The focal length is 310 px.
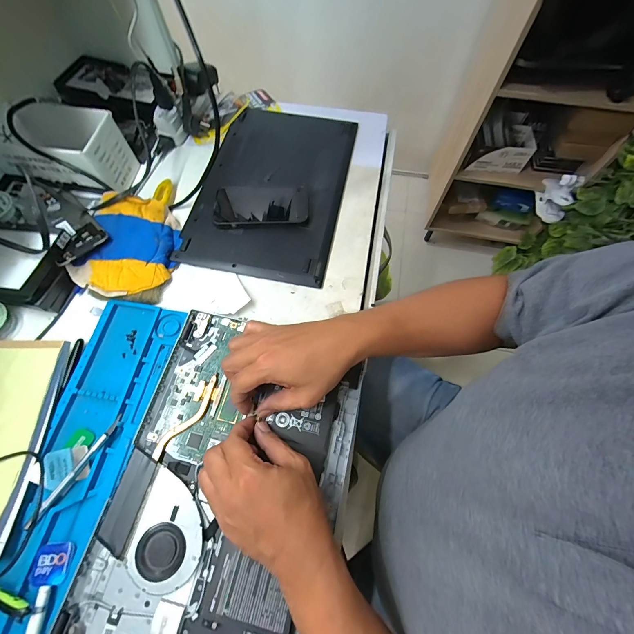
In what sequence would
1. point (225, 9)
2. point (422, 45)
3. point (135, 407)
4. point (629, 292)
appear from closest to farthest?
point (629, 292) → point (135, 407) → point (422, 45) → point (225, 9)

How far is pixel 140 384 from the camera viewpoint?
0.398 metres

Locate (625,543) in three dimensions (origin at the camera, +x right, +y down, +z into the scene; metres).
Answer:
(0.155, 0.114, 0.156)

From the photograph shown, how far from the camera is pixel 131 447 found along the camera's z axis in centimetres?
35.3

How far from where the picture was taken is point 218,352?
396 millimetres

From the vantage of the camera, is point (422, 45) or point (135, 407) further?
point (422, 45)

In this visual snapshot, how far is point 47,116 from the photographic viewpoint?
19.99 inches

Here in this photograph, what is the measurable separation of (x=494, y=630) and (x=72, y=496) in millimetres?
415

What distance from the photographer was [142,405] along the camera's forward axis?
387 millimetres

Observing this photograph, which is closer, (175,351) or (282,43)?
(175,351)

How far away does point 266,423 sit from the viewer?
1.175 ft

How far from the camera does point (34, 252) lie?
0.423 metres

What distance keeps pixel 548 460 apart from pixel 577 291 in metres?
0.146

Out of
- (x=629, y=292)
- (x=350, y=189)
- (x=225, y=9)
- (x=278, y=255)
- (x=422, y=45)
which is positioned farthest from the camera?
(x=225, y=9)

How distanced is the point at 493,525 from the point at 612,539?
0.249 ft

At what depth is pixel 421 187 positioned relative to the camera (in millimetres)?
1538

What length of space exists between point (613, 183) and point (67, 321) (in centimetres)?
125.1

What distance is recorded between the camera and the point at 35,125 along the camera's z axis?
1.703ft

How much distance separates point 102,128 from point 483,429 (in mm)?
644

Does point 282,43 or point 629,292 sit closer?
point 629,292

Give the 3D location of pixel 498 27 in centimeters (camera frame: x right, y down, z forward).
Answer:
(43.7, -69.6, 74.5)

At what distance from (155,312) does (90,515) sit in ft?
0.803

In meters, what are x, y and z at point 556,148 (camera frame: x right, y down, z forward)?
(0.701, -0.493, 0.909)
